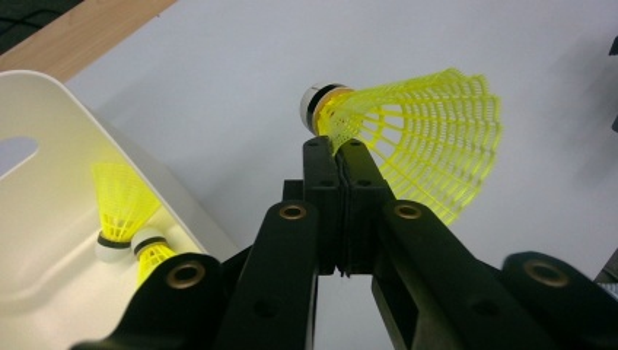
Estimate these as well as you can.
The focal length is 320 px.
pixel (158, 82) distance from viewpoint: 336 millimetres
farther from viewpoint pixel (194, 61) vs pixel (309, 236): pixel (194, 61)
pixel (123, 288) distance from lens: 274 millimetres
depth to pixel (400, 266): 68 millimetres
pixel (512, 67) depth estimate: 343 millimetres
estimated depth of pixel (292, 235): 70 millimetres
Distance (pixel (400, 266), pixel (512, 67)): 368 millimetres
